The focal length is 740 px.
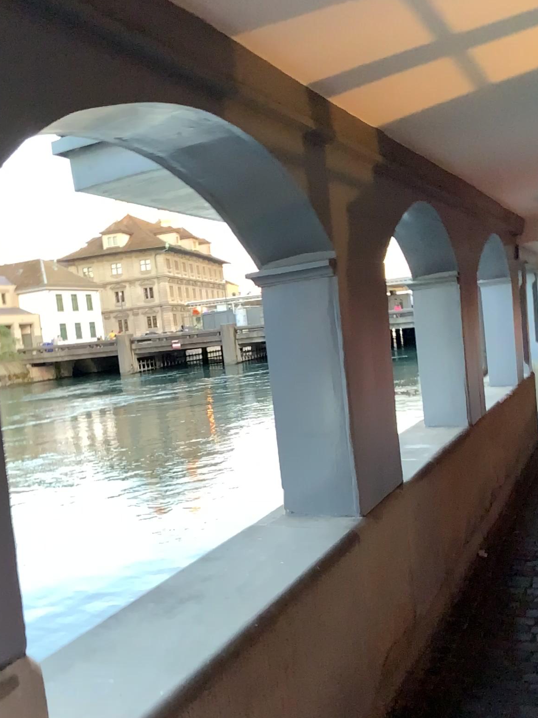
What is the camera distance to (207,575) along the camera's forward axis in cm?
213

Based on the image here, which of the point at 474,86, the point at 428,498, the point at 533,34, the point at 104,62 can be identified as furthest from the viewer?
the point at 428,498

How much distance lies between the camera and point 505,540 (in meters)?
4.47

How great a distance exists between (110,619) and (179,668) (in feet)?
1.11

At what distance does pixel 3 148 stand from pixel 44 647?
3.58 ft

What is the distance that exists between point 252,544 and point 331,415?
588 mm

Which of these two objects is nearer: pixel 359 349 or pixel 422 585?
pixel 359 349

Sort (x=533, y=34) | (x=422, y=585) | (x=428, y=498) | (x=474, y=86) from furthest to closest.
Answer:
(x=428, y=498)
(x=422, y=585)
(x=474, y=86)
(x=533, y=34)

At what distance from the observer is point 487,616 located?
338 cm

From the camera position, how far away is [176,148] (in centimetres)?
224

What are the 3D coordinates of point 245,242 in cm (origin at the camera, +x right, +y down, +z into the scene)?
(-8, -42, 267)

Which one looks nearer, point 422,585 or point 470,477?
point 422,585

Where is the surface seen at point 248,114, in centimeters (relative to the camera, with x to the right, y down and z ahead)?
(-6, -70, 212)

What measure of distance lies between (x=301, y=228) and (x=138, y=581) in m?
1.32

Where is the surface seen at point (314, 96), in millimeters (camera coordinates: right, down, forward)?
(150, -859, 2429)

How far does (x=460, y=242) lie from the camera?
14.2ft

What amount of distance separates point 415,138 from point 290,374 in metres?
1.27

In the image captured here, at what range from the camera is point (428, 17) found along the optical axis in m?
2.00

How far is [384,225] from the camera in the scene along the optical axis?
313cm

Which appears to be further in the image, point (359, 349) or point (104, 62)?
point (359, 349)

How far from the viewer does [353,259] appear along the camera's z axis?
9.26ft

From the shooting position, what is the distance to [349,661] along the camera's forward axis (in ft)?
7.78

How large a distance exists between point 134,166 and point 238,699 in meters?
2.32
